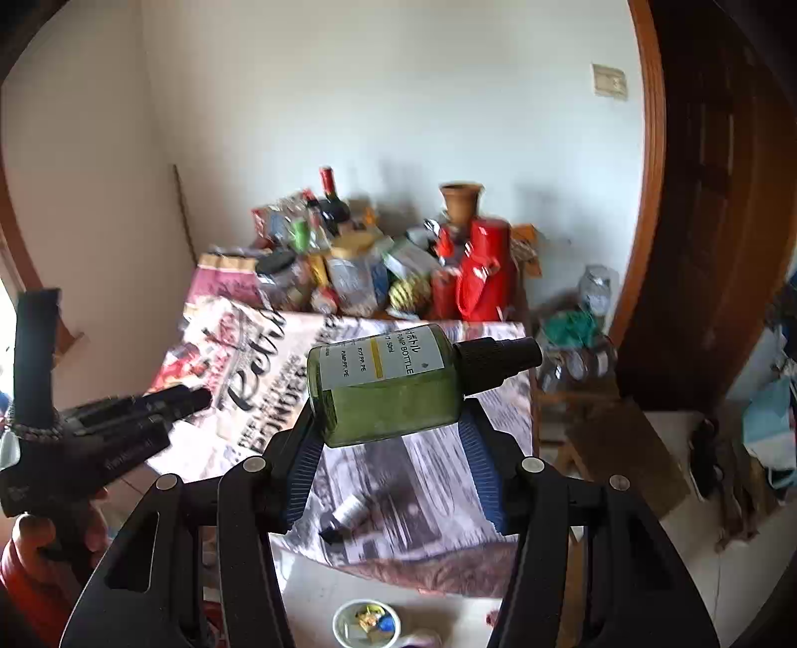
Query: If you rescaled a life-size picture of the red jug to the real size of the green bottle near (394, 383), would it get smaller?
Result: Yes.
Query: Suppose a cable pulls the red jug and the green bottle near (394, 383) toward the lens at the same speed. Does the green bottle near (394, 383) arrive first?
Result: Yes.
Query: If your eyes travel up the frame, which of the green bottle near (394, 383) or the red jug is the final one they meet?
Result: The red jug.
